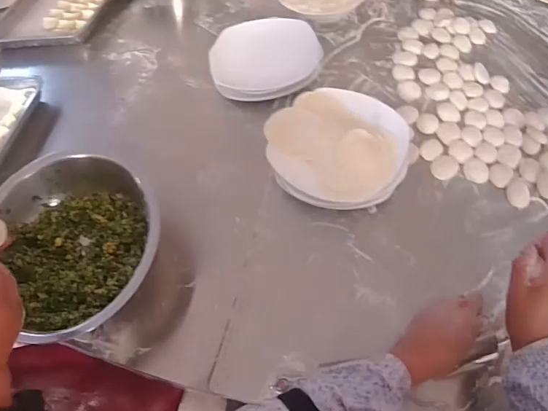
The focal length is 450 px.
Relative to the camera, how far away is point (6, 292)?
0.368 meters

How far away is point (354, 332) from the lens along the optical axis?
0.495 metres

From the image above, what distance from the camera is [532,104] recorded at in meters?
0.599

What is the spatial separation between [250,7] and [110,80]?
31.1 centimetres

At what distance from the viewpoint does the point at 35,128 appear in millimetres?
737

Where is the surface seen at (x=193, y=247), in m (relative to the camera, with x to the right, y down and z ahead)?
(-0.103, 0.055, 0.574)

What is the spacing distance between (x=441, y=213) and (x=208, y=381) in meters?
0.348

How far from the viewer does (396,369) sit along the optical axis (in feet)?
1.189

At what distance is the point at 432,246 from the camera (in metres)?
0.531

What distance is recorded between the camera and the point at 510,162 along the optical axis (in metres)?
0.556

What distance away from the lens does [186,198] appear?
607 mm

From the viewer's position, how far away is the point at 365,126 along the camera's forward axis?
57.8 cm

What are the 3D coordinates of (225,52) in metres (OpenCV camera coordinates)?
(-0.074, -0.249, 0.695)

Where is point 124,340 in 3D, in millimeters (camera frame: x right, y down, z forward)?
(-179, 174, 525)

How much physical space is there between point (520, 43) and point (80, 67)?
0.860 metres
